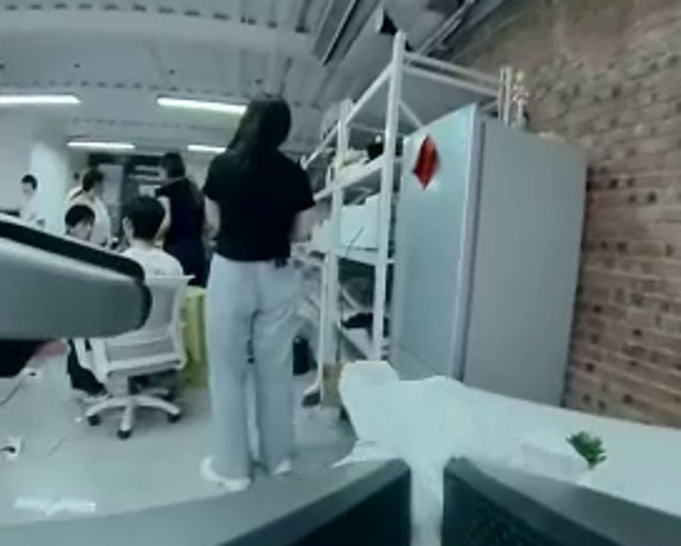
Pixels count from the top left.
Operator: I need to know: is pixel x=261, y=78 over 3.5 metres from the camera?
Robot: yep
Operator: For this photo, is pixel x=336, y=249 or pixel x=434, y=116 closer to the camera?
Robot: pixel x=434, y=116
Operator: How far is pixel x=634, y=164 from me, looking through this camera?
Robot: roughly 1.04 metres
